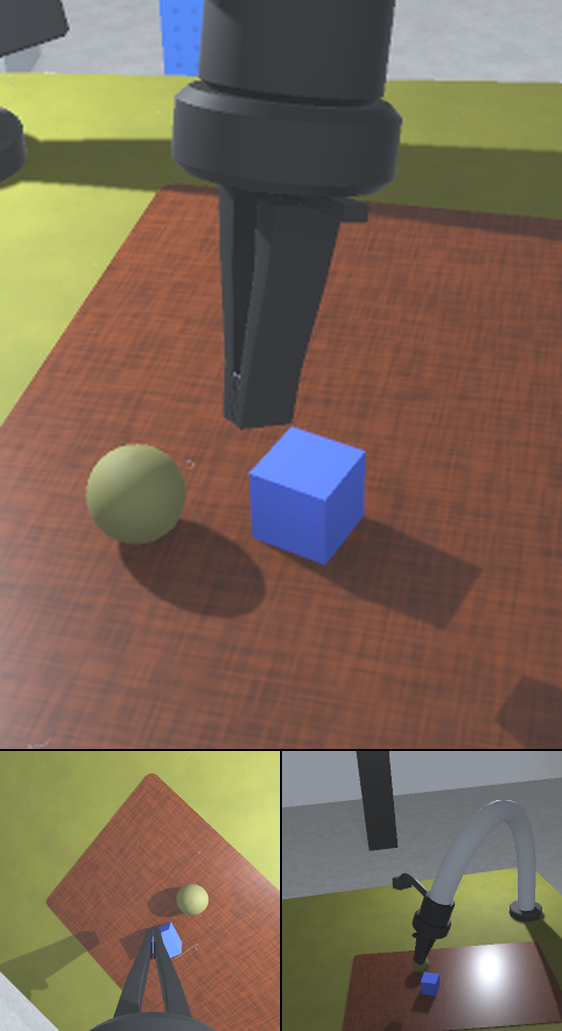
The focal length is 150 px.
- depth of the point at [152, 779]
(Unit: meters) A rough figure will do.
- 0.21 m.
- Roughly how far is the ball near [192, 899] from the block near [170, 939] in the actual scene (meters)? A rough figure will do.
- 0.06 m.
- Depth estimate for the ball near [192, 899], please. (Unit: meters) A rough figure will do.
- 0.17 m.
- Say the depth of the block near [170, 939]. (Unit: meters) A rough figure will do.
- 0.18 m.
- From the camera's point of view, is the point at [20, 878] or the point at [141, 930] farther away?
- The point at [20, 878].
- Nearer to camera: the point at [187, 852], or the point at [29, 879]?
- The point at [187, 852].
